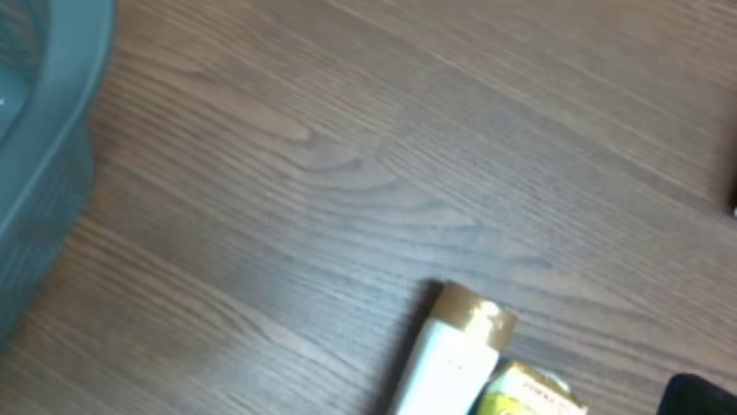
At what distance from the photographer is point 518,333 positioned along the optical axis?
496 millimetres

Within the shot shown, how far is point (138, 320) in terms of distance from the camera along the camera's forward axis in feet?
1.464

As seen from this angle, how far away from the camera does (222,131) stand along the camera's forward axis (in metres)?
0.469

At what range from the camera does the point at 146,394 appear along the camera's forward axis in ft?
1.456

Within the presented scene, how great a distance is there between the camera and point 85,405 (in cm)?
43.5

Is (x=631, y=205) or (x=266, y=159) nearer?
(x=266, y=159)

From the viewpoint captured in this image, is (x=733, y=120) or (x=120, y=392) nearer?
(x=120, y=392)

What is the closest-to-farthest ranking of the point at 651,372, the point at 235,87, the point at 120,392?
1. the point at 120,392
2. the point at 235,87
3. the point at 651,372

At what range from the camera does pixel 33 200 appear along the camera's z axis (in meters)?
0.183

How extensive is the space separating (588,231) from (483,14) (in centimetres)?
16.9

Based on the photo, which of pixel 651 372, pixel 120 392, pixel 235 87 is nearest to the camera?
pixel 120 392

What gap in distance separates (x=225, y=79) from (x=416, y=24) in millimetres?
141

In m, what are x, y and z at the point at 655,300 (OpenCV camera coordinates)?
(0.194, 0.063, 0.518)

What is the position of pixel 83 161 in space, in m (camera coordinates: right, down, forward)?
(-0.164, -0.026, 0.389)

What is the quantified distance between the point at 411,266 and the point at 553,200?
110 millimetres

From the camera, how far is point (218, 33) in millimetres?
475

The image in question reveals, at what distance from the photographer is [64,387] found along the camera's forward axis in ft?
1.422

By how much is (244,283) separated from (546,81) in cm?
25.6

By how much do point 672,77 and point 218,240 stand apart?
1.137 ft

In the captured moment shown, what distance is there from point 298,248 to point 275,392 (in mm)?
94

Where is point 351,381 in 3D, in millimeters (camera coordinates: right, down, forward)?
(-13, 113, 471)

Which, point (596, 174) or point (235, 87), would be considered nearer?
point (235, 87)

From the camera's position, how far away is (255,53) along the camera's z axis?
479 mm
